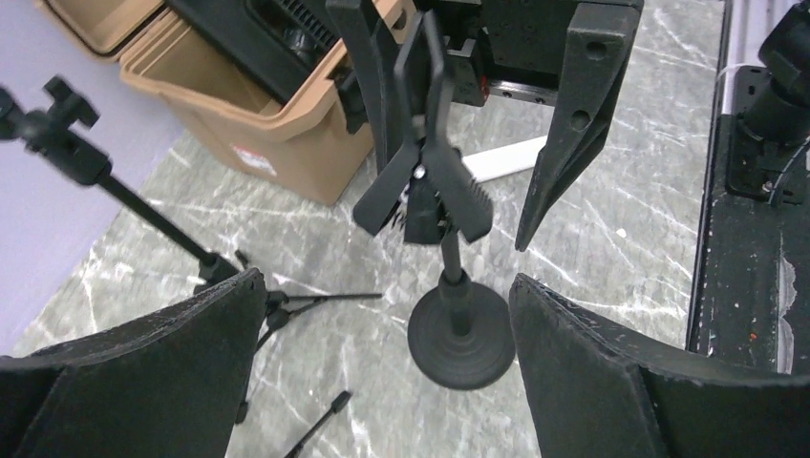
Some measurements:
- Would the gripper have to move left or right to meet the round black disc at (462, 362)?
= right
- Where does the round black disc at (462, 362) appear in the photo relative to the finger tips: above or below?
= below
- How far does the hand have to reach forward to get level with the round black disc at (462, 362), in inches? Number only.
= 2.8
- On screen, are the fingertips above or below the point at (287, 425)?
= above
